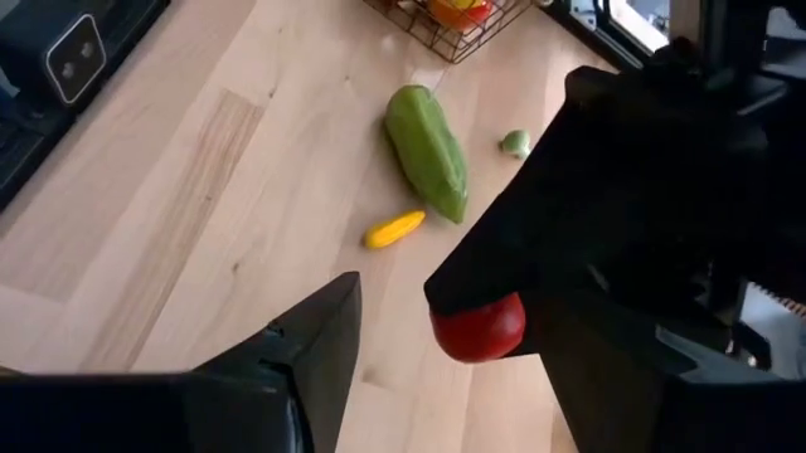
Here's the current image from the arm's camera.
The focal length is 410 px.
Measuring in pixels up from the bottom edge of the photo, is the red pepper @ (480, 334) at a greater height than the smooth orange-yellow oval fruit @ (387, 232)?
no

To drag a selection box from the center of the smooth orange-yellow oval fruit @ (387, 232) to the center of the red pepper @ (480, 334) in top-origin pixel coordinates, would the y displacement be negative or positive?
positive

